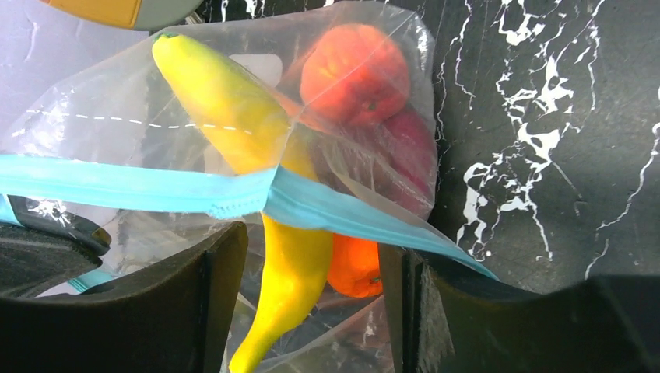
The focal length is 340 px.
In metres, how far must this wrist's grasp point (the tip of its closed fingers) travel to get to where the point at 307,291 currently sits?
0.044

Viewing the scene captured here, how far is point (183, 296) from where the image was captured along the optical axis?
7.9 cm

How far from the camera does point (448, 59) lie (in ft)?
0.927

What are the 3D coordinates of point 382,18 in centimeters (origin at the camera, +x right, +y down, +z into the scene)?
(4.8, -16.0, 31.2)

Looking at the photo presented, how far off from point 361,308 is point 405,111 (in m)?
0.204

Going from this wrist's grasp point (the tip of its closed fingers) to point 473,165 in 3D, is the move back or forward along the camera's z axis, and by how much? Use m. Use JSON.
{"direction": "forward", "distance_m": 0.127}

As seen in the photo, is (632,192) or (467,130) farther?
(467,130)

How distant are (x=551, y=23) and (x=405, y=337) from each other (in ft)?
0.833

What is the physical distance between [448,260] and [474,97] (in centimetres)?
21.6

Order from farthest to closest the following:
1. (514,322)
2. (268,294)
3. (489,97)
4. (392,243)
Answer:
(489,97), (268,294), (392,243), (514,322)

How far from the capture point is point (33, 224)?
110mm

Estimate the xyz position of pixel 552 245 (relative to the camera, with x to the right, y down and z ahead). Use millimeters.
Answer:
(164, 41, 248)

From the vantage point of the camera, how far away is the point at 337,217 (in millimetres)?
111

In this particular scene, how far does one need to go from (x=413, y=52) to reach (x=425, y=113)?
0.056 metres

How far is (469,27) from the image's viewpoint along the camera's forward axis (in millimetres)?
271

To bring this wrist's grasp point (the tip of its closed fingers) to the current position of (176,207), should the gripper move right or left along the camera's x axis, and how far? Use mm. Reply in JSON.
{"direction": "left", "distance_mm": 40}

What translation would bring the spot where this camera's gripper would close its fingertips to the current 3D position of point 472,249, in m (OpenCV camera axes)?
(0.127, 0.033, 0.132)

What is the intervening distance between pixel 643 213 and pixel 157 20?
20.26 inches

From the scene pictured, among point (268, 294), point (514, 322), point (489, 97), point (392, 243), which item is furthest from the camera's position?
point (489, 97)

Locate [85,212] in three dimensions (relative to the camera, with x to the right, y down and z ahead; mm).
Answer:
(-86, 8, 118)

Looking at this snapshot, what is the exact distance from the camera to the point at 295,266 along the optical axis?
0.558ft

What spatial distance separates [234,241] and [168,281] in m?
0.046

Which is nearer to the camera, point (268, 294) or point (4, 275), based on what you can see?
point (4, 275)

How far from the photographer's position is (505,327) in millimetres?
50

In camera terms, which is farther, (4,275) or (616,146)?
(616,146)

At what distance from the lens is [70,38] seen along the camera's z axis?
0.520 m

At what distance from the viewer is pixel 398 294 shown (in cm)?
10.6
